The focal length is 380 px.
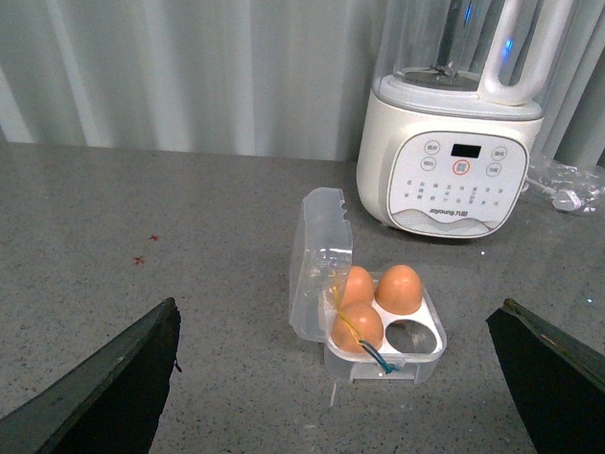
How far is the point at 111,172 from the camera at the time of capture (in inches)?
25.55

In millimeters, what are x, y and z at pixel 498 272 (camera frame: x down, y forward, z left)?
(54, 456, -234)

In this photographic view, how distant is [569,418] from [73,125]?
831 mm

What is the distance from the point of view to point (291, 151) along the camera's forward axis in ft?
2.397

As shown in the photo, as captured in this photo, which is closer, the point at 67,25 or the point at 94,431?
the point at 94,431

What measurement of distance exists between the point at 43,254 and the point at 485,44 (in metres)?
0.598

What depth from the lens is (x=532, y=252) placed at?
0.498m

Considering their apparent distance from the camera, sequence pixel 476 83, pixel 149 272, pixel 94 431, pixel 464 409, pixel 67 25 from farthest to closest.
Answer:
pixel 67 25, pixel 476 83, pixel 149 272, pixel 464 409, pixel 94 431

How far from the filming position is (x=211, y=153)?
2.422ft

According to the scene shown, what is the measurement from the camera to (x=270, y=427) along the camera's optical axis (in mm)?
273

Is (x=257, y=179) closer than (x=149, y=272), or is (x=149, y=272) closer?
(x=149, y=272)

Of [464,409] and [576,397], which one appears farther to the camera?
[464,409]

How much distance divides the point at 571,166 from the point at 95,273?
0.747 m

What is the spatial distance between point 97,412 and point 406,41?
1.740 ft

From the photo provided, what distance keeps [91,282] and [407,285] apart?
1.050 feet

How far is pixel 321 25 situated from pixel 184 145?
0.327 meters

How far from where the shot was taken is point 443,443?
0.270 metres

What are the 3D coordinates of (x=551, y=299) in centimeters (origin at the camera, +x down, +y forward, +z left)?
(8.0, 41.8, -27.5)

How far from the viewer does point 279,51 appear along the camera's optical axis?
639 mm

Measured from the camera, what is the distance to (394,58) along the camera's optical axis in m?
0.495

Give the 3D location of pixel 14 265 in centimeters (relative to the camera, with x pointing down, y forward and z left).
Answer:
(4.2, 41.6, 31.7)

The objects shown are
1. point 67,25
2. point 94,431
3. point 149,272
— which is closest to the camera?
point 94,431

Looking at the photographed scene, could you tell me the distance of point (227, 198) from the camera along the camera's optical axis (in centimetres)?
58.3
